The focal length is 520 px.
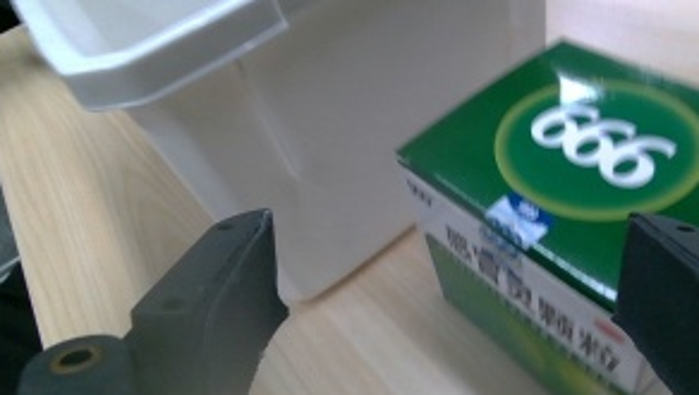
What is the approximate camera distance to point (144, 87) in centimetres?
13.1

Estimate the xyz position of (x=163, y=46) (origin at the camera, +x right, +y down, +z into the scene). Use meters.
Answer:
(-0.043, -0.036, 0.129)

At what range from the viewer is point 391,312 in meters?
0.208

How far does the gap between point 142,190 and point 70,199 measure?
2.00 inches

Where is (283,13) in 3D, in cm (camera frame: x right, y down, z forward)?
(-1.7, -4.8, 14.0)

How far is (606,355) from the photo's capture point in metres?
0.116

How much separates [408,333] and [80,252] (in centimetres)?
19.5

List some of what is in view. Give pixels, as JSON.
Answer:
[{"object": "empty white bin", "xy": [183, 8]}]

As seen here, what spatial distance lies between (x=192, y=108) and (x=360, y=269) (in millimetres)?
110

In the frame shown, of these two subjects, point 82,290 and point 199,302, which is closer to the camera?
point 199,302

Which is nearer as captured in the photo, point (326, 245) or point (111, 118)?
point (326, 245)

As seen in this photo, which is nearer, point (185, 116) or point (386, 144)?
point (185, 116)

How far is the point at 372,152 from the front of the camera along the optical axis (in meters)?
0.191

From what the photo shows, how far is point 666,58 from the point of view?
10.32 inches

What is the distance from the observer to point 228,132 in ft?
0.506

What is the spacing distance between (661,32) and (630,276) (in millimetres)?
257

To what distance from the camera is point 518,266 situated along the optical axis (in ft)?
0.419

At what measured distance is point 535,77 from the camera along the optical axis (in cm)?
16.0
